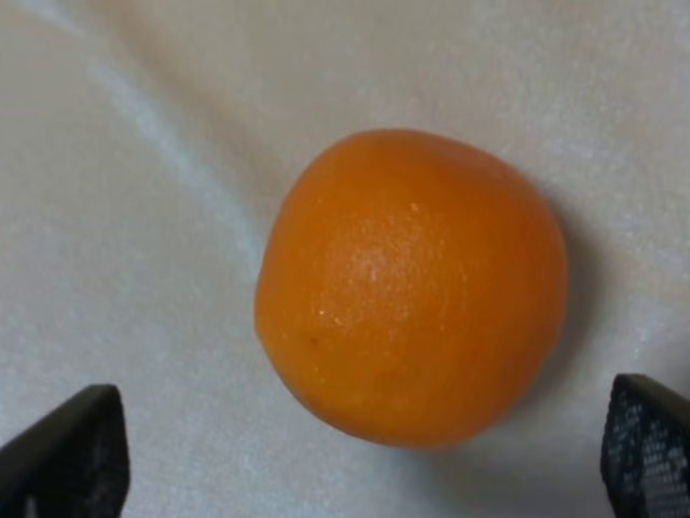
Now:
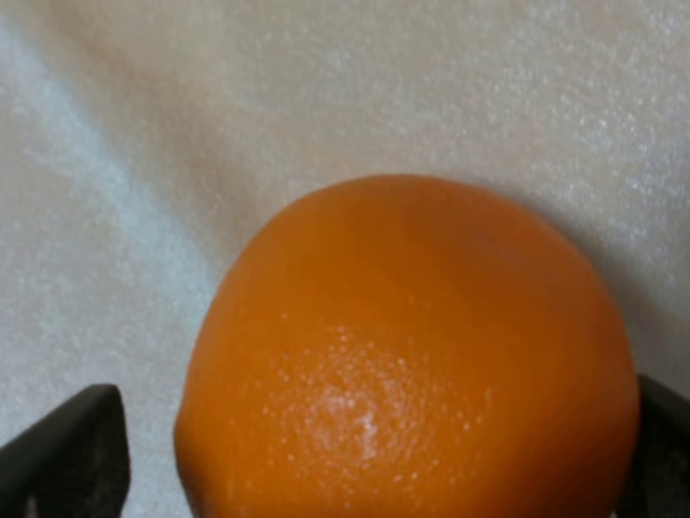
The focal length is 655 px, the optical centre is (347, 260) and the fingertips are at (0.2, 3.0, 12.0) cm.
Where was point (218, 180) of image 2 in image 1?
[252, 161]
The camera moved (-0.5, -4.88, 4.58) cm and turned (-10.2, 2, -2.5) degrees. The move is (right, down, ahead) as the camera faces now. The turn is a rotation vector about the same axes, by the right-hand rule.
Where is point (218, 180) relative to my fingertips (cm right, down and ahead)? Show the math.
In image 1: (252, 161)
Lens distortion: small
With the camera's turn undone = (252, 161) rotated by (10.2, -2, 2.5) degrees = (231, 31)
Disparity in y = 31 - 180 = -149 px
Pixels from centre = 31 - 260 = -229 px
Depth = (focal length * move down - pixels from centre * move ahead) / disparity = (655 * (-4.88) - (-229) * 4.58) / (-149) = (-3196.4 - (-1048.82)) / (-149) = -2147.58 / (-149) = 14.4 cm
Right of the camera = (x - centre x) * depth / focal length = (218 - 347) * 14.4 / 655 = -2.8 cm
Down from the camera = (y - centre y) * depth / focal length = (180 - 260) * 14.4 / 655 = -1.8 cm
Offset = (right, down, depth) - fingertips = (-2.8, -1.8, 14.4) - (0.2, 3.0, 12.0) = (-3.0, -4.8, 2.4) cm
Between the fingers? no
